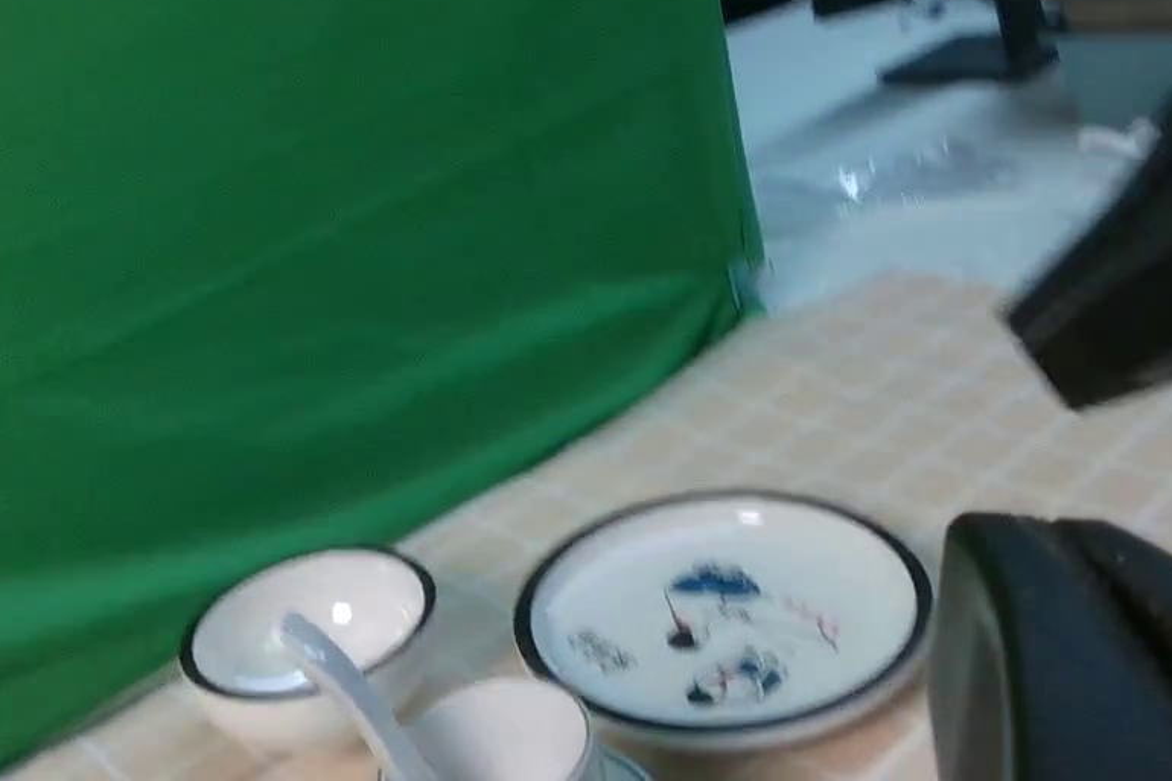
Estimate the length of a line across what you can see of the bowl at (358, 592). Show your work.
Physical size ≈ 11.0 cm
Opposite edges: (201, 710), (434, 587)
Size in the image = √((434 - 201)² + (710 - 587)²) = 263 px
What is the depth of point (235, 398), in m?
0.712
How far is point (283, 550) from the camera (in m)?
0.729
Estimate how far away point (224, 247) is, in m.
0.699
